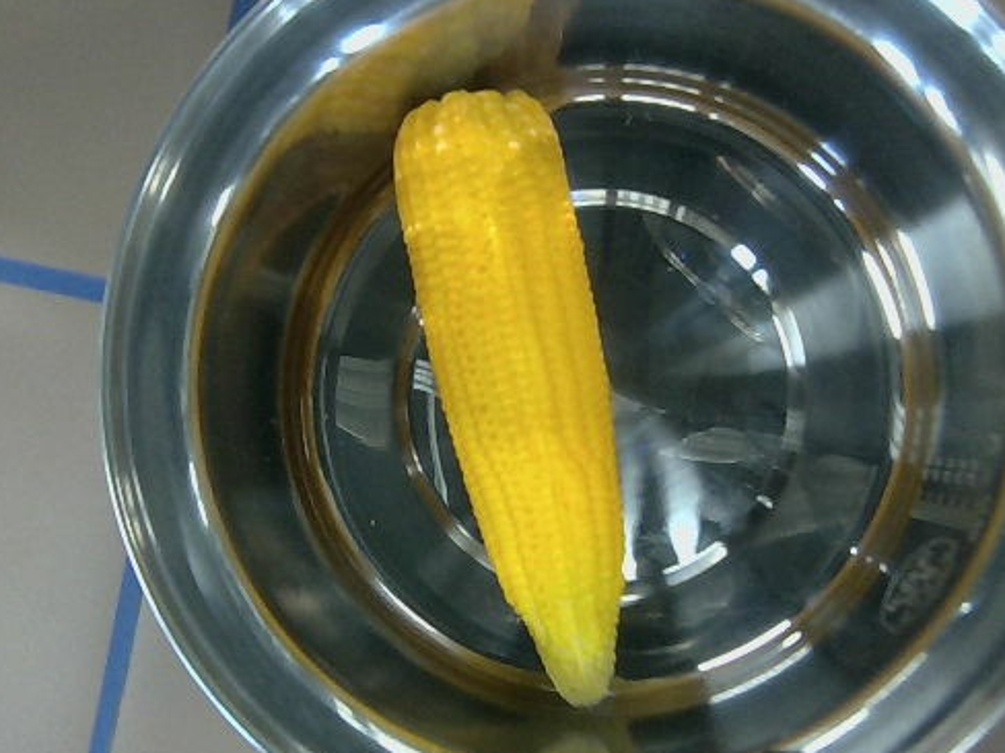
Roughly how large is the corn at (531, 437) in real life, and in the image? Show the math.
Actual size ≈ 17.1 cm
Edge pixels: (463, 93), (585, 704)
Size in pixels = √((585 - 463)² + (704 - 93)²) = 623 px
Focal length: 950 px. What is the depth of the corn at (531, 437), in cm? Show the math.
Distance from the camera = focal length × actual size / size in pixels = 950 × 17.1 / 623 = 26.1 cm
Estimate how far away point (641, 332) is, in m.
0.312
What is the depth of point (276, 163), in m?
0.244
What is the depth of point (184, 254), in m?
0.239
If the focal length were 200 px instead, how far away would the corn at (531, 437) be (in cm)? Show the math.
Distance from the camera = focal length × actual size / size in pixels = 200 × 17.1 / 623 = 5.5 cm
